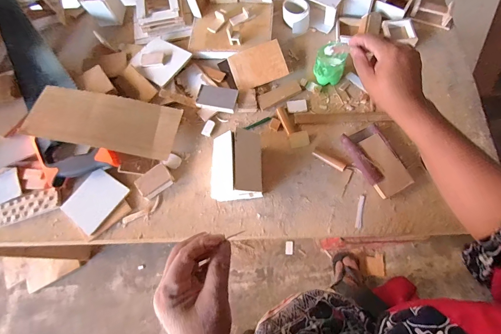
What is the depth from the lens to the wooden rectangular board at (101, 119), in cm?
51.9
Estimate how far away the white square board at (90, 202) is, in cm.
49.7
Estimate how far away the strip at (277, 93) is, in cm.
57.7
